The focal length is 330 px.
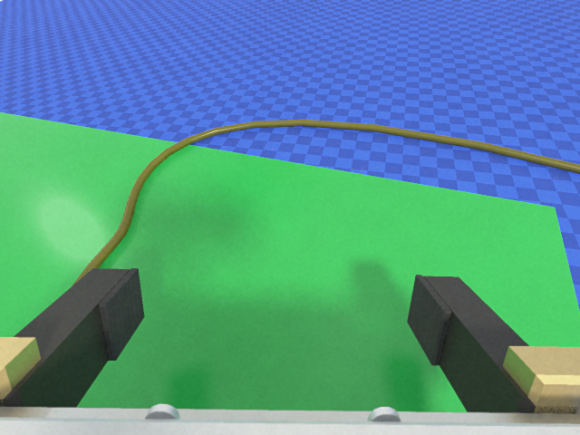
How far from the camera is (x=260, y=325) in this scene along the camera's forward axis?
5.00 inches

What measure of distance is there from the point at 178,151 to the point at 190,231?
7.2cm

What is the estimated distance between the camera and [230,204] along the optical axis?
17.4cm

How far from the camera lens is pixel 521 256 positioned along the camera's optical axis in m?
0.14

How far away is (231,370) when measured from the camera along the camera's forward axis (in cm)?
11.6

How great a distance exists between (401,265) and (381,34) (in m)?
0.27

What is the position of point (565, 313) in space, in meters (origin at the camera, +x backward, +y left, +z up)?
(-0.123, -0.103, -0.036)

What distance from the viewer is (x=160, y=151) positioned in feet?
0.69

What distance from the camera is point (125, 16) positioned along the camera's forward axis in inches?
16.66

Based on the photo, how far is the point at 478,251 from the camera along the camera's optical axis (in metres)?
0.14

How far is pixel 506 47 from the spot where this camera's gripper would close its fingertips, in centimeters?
31.6

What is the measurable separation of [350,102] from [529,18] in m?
0.24

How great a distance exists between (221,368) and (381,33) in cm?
33.8

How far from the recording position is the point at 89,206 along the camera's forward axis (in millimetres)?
180

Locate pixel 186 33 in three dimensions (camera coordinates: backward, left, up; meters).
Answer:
(-0.363, 0.116, 0.205)

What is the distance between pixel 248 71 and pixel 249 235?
0.19 m

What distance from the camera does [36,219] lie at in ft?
0.57

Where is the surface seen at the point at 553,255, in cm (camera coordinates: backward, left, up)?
(-14.0, -11.3, -1.6)

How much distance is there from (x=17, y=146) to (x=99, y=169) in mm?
79
